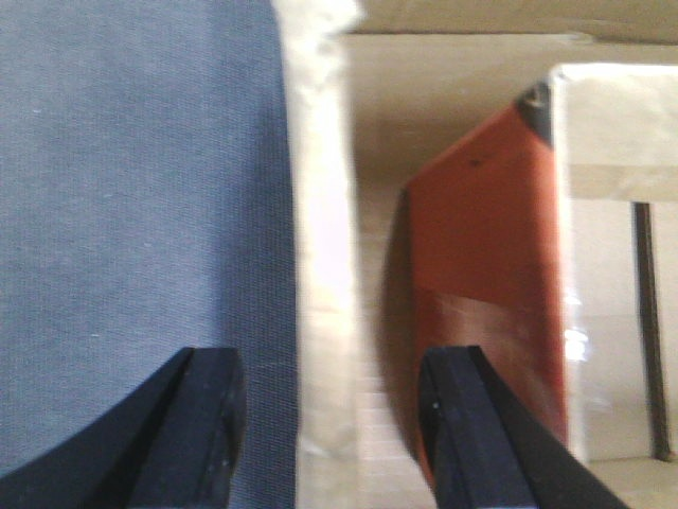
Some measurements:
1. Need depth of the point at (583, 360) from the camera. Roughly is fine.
The distance from the camera to the point at (583, 360) is 29 cm.
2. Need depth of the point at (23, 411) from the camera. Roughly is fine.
The distance from the camera to the point at (23, 411) is 27 cm.
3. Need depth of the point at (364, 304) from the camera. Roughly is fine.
The distance from the camera to the point at (364, 304) is 28 cm.
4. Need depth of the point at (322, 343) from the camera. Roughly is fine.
The distance from the camera to the point at (322, 343) is 10 cm.
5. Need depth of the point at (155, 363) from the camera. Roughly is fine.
The distance from the camera to the point at (155, 363) is 27 cm.
